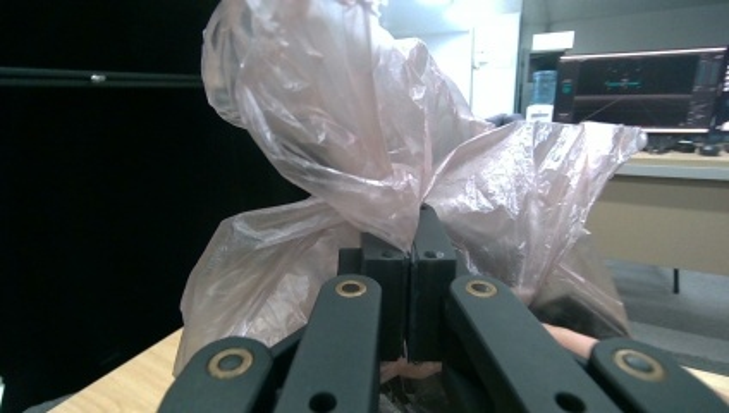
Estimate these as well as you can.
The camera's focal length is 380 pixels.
depth at the spot at <162, 154>: 113.5 centimeters
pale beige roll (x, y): Pale beige roll not visible
distance the spot at <599, 81> to the bag seen at <361, 162>: 192.7 centimeters
